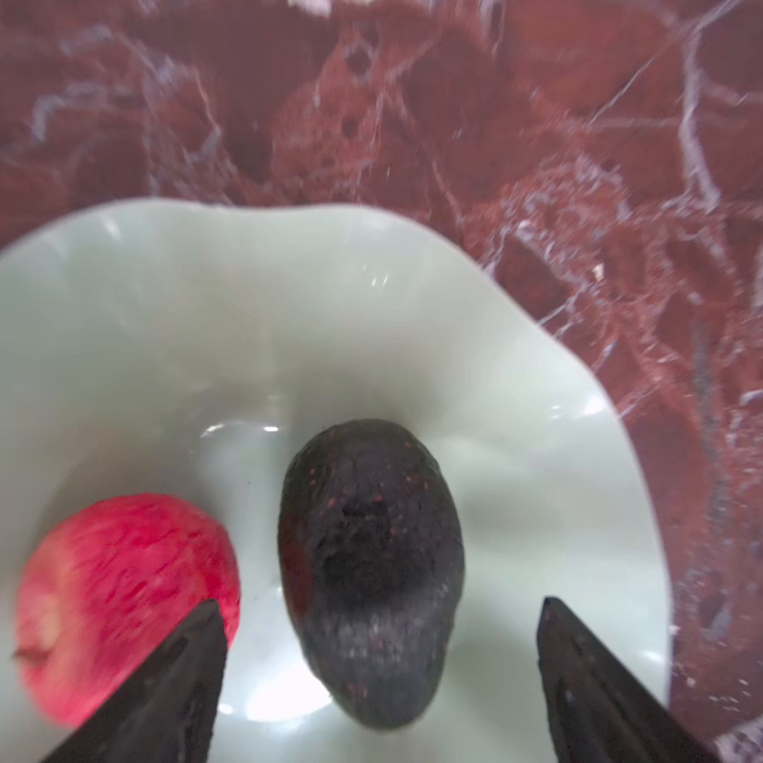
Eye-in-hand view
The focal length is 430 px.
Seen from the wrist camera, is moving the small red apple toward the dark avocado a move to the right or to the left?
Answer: right
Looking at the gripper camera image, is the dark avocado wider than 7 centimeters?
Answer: no
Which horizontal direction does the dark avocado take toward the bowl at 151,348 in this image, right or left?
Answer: left
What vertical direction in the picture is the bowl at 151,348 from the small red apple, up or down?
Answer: up
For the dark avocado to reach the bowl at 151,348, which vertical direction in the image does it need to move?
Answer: up
